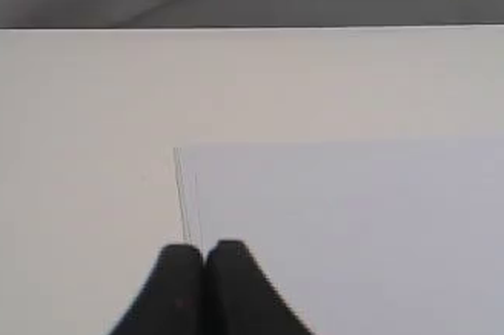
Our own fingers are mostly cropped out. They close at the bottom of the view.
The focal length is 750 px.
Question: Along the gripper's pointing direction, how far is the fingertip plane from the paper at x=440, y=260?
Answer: 0.299 m.

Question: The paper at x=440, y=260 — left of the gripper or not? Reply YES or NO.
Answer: NO.

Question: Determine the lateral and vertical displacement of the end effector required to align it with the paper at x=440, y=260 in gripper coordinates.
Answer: 0.145 m right, 0.164 m down.

